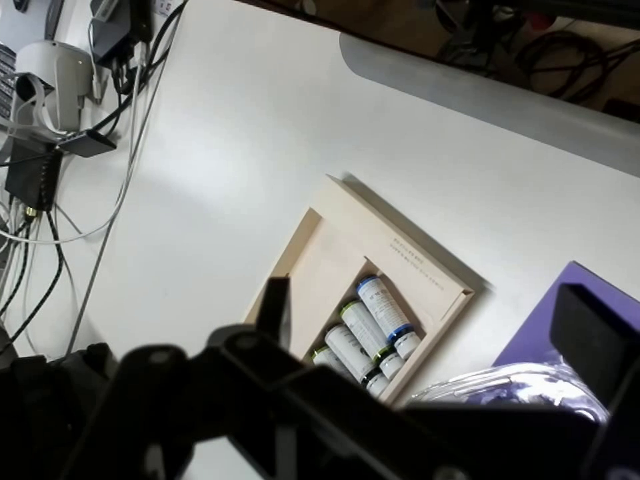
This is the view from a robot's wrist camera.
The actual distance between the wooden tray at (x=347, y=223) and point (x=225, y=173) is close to 232mm.
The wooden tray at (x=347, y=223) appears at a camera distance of 451mm.
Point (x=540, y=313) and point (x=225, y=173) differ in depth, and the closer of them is point (x=540, y=313).
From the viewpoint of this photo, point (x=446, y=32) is 461mm away.
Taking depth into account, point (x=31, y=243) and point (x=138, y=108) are 428mm apart.
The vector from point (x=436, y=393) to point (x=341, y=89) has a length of 311mm.
